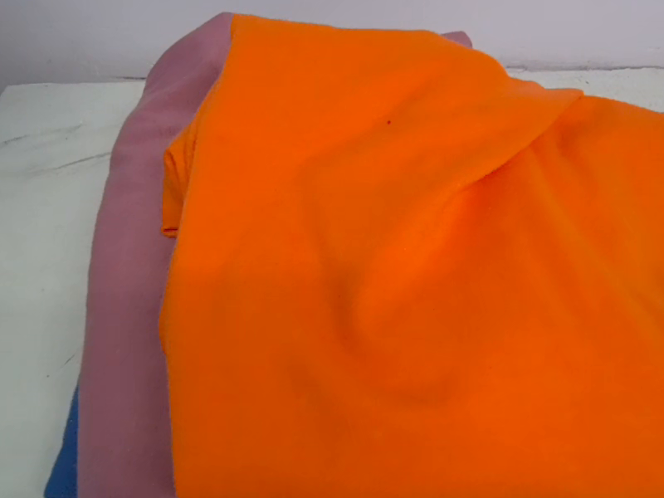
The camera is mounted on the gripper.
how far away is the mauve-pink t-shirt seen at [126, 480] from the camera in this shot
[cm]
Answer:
Approx. 14.2 centimeters
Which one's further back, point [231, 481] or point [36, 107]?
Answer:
Point [36, 107]
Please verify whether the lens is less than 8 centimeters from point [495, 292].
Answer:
No
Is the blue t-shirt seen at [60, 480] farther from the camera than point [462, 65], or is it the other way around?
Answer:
Point [462, 65]
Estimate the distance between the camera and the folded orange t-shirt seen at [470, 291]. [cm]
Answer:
Approx. 14.5 centimeters
